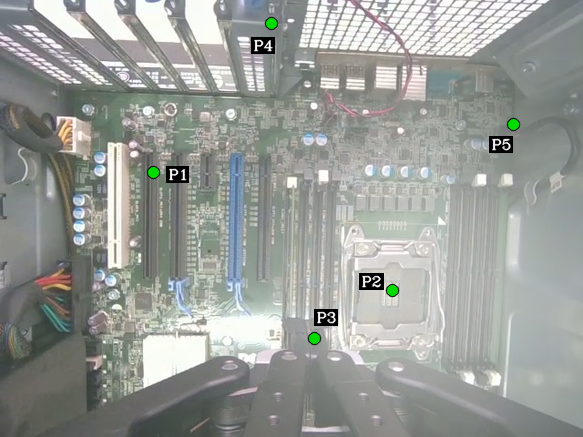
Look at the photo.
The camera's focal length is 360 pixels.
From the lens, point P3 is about 13 cm away.
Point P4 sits 15 cm from the camera.
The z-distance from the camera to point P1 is 25 cm.
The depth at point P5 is 27 cm.
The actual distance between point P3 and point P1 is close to 18 cm.
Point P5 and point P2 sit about 16 cm from each other.
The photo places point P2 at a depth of 27 cm.
